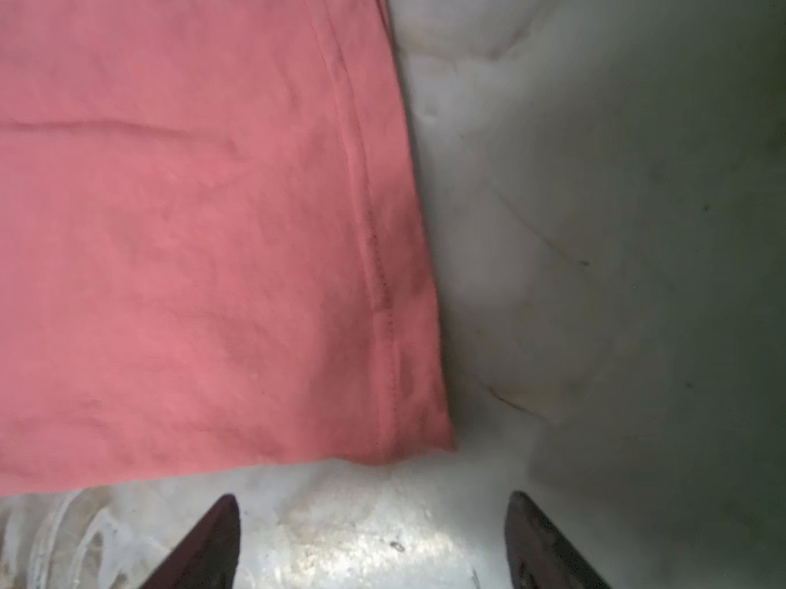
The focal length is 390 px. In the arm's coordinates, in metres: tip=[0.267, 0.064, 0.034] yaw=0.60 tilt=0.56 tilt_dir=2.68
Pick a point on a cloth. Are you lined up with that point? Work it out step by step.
Cloth: at (134, 291)
Where the gripper would land: (390, 475)
Offset right in the image ≈ -0.090 m
Offset up in the image ≈ 0.052 m
Image right, in the arm's axes = (cos(yaw), sin(yaw)) = (cos(0.60), sin(0.60)) = (0.825, 0.565)
Image up, in the arm's axes = (-sin(yaw), cos(yaw)) = (-0.565, 0.825)
Move = offset right × image right + offset up × image up = -0.090 × (0.825, 0.565) + 0.052 × (-0.565, 0.825) = (-0.104, -0.008) m
Target = tip + move = (0.267, 0.064) + (-0.104, -0.008) = (0.163, 0.056) m
Length of the move = √((-0.104)² + (-0.008)²) = 0.104 m
Lined up (within 0.02 m)? 0.104 ≥ 0.02, so no
